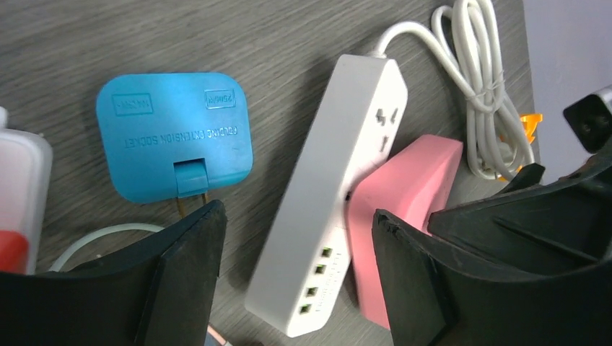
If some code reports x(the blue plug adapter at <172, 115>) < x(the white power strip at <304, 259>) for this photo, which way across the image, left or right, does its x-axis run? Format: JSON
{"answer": "right"}
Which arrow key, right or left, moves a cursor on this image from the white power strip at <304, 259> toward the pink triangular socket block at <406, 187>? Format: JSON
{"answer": "right"}
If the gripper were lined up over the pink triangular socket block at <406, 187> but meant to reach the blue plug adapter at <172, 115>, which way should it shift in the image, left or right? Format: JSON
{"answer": "left"}
